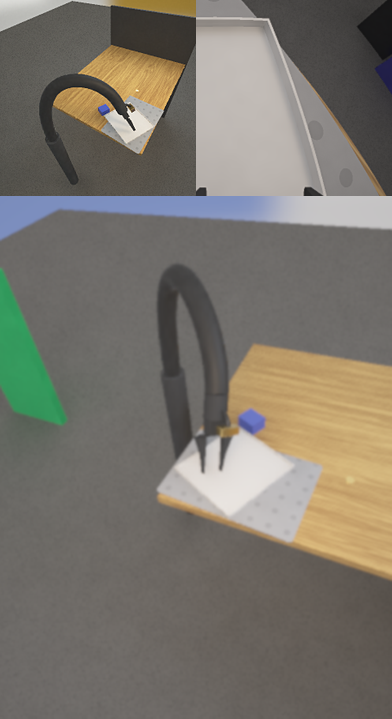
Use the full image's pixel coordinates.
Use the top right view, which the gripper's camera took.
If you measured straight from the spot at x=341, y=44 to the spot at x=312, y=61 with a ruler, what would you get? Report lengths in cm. 39.4 centimetres
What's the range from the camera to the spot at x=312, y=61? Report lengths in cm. 146.5 centimetres
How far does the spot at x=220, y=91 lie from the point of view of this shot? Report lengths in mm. 152 millimetres
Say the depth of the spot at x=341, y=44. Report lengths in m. 1.719 metres
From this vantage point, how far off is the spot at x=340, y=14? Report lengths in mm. 1909 millimetres
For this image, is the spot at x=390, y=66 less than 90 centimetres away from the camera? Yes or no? no
